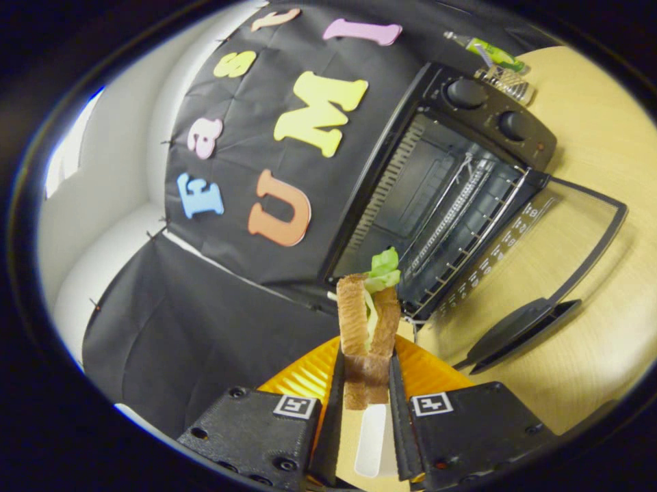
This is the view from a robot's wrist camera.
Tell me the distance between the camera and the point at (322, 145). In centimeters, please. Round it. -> 72
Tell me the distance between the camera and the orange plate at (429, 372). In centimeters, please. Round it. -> 8
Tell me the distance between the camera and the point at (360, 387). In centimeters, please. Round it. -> 10
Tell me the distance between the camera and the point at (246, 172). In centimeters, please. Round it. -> 89
